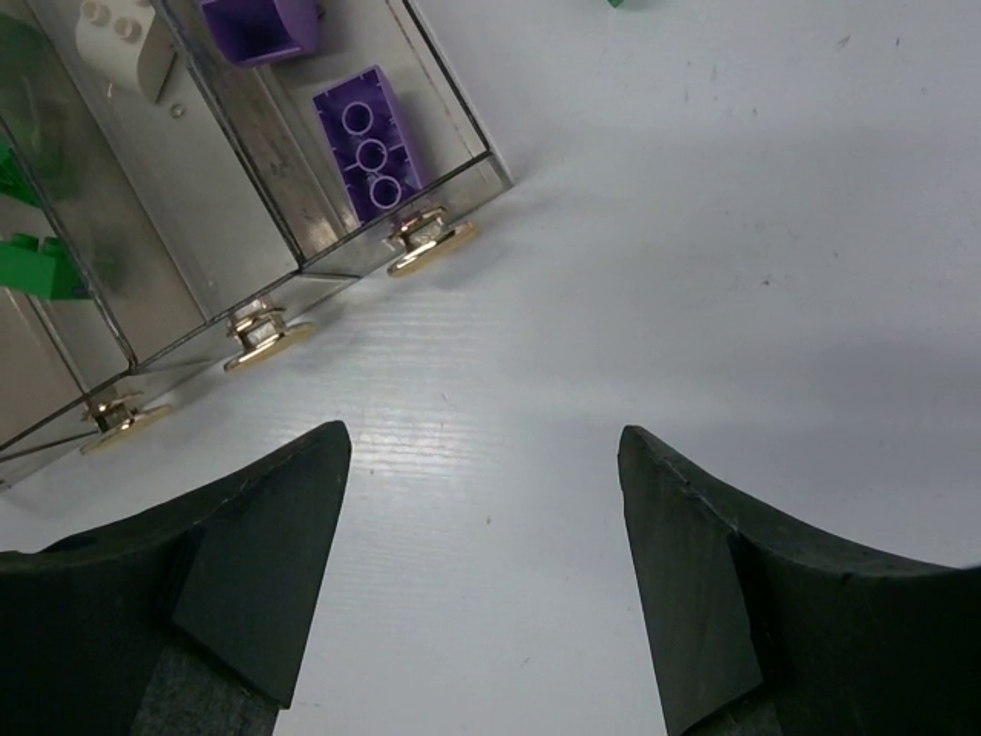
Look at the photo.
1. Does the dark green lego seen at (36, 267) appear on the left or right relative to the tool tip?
Left!
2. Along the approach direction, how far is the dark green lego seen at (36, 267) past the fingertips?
Roughly 4.6 inches ahead of the tips.
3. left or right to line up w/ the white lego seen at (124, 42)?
That's left.
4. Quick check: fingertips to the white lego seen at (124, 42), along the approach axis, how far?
I'd say 7.5 inches.
